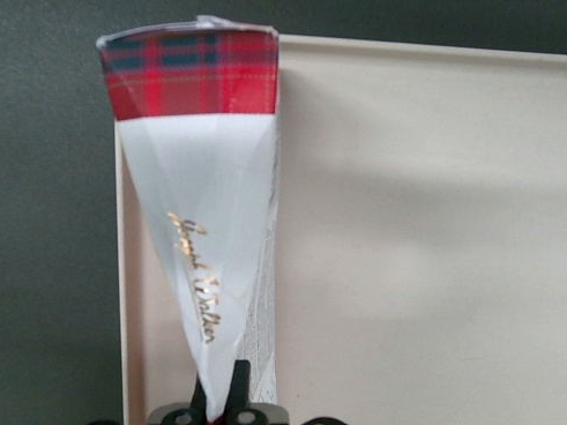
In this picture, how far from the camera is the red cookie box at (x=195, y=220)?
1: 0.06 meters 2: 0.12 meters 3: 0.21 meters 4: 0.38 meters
2
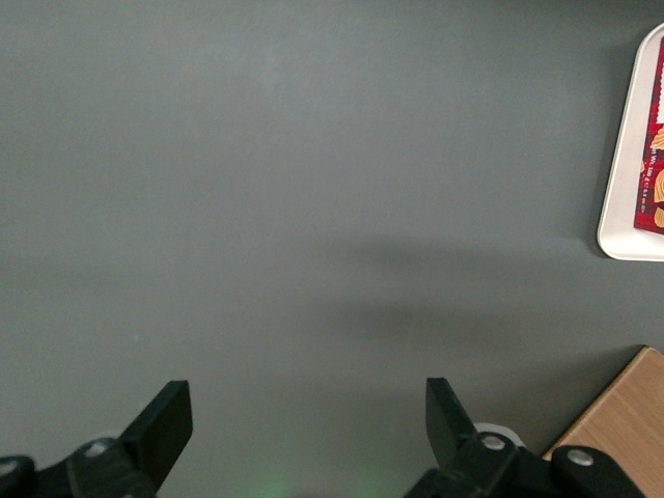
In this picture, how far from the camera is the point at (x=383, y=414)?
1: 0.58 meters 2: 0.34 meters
1
